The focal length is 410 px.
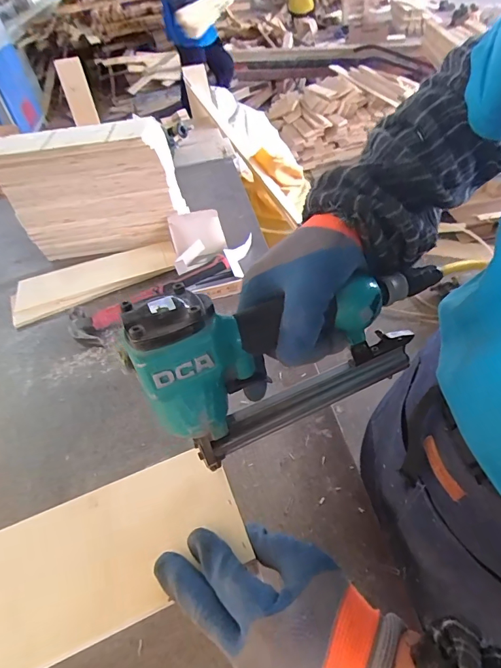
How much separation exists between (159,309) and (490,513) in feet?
1.03

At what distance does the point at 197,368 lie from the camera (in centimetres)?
26.8

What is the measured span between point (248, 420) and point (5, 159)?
0.86 meters

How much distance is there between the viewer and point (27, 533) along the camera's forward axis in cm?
34.8

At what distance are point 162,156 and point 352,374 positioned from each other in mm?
749

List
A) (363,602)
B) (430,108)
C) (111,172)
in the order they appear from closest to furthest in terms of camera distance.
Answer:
(363,602) → (430,108) → (111,172)

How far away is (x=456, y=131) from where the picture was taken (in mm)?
348

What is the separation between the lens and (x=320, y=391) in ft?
1.18

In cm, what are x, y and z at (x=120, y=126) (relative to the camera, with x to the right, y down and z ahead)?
(-25.8, -41.8, 87.1)

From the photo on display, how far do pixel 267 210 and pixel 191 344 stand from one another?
172.9 centimetres

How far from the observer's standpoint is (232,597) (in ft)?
0.87

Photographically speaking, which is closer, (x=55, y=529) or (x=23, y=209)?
(x=55, y=529)

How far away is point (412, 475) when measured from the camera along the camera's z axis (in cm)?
39.2

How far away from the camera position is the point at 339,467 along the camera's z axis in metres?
0.56

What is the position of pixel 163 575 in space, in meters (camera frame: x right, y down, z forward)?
(-0.063, 0.177, 0.295)

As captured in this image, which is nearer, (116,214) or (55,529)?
(55,529)

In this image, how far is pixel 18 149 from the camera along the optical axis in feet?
2.94

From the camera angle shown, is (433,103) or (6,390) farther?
(6,390)

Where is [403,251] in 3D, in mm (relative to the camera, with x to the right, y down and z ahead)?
(130, -69, 334)

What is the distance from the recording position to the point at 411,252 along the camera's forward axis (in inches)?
13.17

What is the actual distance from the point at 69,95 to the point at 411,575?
6.733ft

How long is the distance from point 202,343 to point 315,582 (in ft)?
0.59

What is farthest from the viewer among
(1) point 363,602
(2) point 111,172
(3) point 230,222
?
(3) point 230,222
